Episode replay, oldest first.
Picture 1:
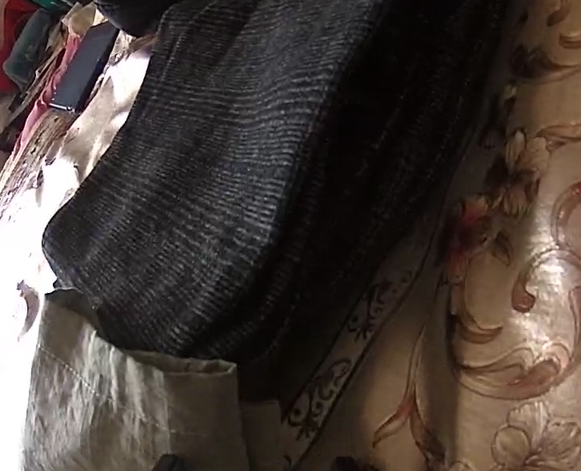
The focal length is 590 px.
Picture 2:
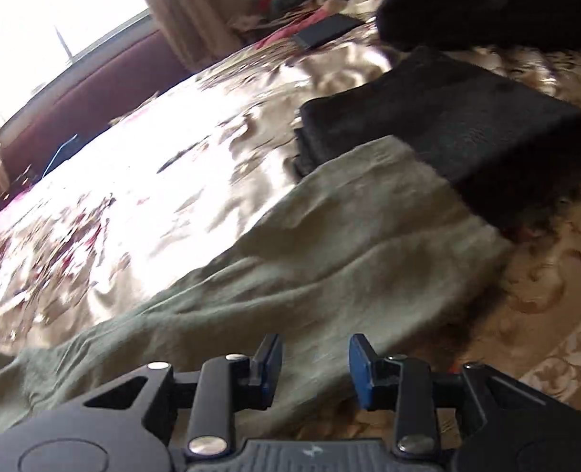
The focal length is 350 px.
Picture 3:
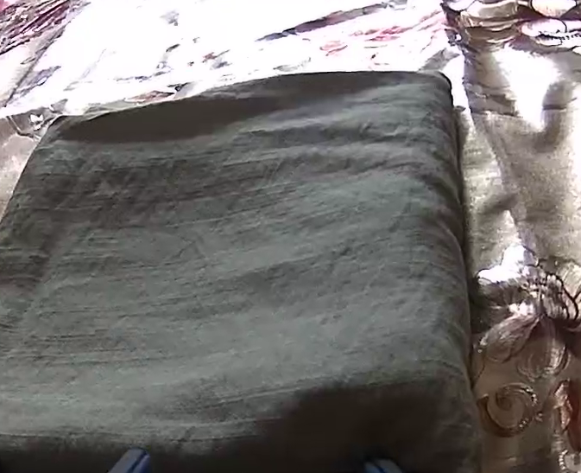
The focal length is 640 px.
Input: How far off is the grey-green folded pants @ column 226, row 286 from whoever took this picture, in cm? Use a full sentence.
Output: From the viewpoint of this photo, the grey-green folded pants @ column 226, row 286 are 21.7cm away.
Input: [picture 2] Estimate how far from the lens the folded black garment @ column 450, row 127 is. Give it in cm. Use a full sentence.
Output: The folded black garment @ column 450, row 127 has a depth from the camera of 24.8cm.
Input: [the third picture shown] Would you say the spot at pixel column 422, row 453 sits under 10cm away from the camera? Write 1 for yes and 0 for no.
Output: 0
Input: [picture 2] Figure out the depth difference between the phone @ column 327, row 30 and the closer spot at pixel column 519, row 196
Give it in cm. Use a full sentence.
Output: The depth offset of the phone @ column 327, row 30 relative to the spot at pixel column 519, row 196 is 60.7cm.
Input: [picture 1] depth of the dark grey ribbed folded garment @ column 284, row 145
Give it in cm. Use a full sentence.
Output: In camera coordinates, the dark grey ribbed folded garment @ column 284, row 145 has a depth of 18.6cm.
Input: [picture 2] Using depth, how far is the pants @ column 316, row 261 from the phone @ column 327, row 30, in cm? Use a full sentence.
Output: The phone @ column 327, row 30 lies at a distance from the pants @ column 316, row 261 of about 82.2cm.
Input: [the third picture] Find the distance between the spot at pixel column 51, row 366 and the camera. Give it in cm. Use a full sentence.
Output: The distance between the lens and the spot at pixel column 51, row 366 is 20.8cm.
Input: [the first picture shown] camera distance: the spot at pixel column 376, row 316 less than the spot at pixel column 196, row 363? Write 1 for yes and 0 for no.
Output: 0
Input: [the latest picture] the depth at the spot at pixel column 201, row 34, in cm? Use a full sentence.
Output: In camera coordinates, the spot at pixel column 201, row 34 has a depth of 53.8cm.
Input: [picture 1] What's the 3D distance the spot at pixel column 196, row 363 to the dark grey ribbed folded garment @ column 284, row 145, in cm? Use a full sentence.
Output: The spot at pixel column 196, row 363 and the dark grey ribbed folded garment @ column 284, row 145 sit about 7.7cm from each other.
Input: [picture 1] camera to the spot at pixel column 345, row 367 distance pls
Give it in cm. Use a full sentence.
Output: Judging by eye, the spot at pixel column 345, row 367 is 18.4cm from the camera.
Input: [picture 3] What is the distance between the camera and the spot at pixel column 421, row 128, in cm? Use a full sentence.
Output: Relative to the camera, the spot at pixel column 421, row 128 sits at a depth of 25.8cm.
